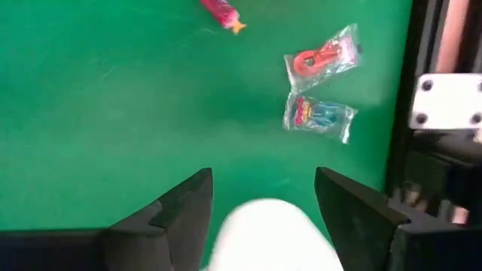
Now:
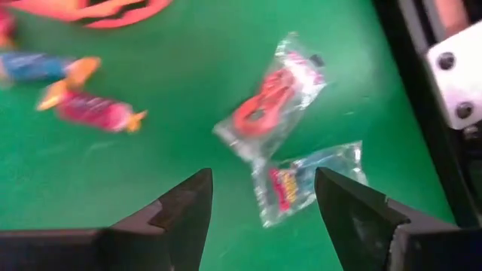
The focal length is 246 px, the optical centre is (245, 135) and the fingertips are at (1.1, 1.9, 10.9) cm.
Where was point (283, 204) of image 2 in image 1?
[297, 121]
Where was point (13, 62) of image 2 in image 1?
out of view
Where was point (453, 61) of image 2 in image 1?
[430, 87]
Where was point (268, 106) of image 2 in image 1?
[318, 60]
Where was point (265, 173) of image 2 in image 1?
[295, 99]
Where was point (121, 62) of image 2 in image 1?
out of view
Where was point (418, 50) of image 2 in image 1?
[416, 73]
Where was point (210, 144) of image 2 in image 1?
[275, 64]
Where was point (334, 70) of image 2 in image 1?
[365, 59]
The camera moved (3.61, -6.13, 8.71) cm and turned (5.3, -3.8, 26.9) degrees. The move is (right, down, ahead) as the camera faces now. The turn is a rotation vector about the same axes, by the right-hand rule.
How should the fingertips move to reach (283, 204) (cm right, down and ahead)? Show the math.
In image 1: (297, 121)
Lens distortion: small
With the camera's turn undone = (297, 121) rotated by (-5.3, 3.8, -26.9) degrees = (306, 117)
Shift in y = 117 - 204 = -87 px
Pixels from centre = 117 - 135 = -18 px
Depth = (focal length × move down - pixels from centre × move ahead) / shift = (246 × (-6.13) - (-18) × 8.71) / (-87) = (-1507.98 - (-156.78)) / (-87) = -1351.2 / (-87) = 15.5 cm
Right of the camera = (x - centre x) × depth / focal length = (283 - 245) × 15.5 / 246 = 2.4 cm
Down from the camera = (y - centre y) × depth / focal length = (204 - 135) × 15.5 / 246 = 4.3 cm
From the fingertips = (right, down, depth) - fingertips = (2.4, 4.3, 15.5) - (1.1, 1.9, 10.9) = (1.3, 2.4, 4.6) cm
Is that point where the fingertips would close? no
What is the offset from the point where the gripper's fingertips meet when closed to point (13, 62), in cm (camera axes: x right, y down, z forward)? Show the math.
In image 1: out of view, so can't triangulate
Depth by eye ≈ 13.3 cm
Right of the camera ≈ -12.7 cm
Down from the camera ≈ -4.0 cm
From the fingertips = (right, down, depth) - fingertips = (-12.7, -4.0, 13.3) - (1.1, 1.9, 10.9) = (-13.8, -5.9, 2.4) cm
Is that point where the fingertips would close? no
